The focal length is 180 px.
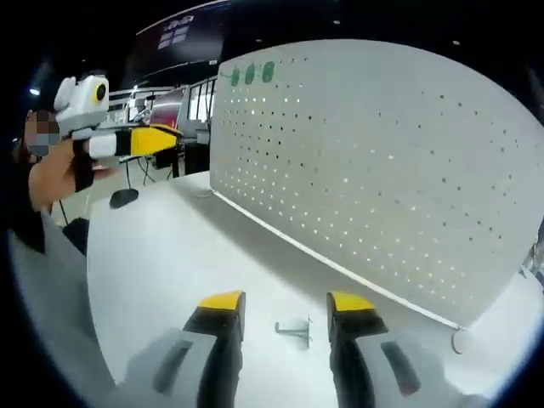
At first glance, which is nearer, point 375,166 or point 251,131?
point 375,166

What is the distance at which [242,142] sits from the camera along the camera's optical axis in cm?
35.3

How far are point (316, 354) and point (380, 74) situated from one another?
13.85 inches

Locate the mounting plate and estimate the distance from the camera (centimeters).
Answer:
(382, 161), 19.8 centimeters

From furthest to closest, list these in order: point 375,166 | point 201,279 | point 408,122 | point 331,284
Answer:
point 331,284, point 201,279, point 375,166, point 408,122

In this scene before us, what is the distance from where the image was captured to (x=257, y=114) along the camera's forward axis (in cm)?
30.5

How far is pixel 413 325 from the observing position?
0.585ft

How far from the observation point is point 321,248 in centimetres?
30.0

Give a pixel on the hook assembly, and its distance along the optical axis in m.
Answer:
[297,331], 0.182 m

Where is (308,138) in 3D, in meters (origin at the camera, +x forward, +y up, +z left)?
(0.256, 0.105, -0.040)

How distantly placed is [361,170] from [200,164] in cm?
259.7

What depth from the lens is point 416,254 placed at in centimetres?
19.3

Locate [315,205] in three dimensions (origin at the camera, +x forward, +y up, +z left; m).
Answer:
(0.284, 0.005, -0.054)

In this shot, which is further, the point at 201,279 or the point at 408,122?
the point at 201,279

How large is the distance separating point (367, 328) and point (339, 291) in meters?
0.21

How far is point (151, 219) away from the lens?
0.33m

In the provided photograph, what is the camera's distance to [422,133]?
0.15 meters

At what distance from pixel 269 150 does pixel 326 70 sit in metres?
0.17

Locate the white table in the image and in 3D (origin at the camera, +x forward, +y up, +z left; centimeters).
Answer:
(170, 255), at (25.7, -8.1, 19.1)

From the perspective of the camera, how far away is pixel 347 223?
10.09 inches
